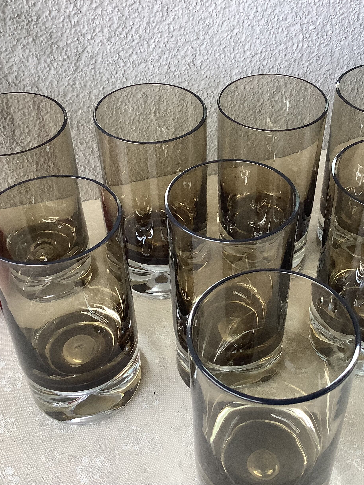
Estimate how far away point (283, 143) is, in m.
0.38
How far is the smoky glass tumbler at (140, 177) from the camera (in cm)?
41.0
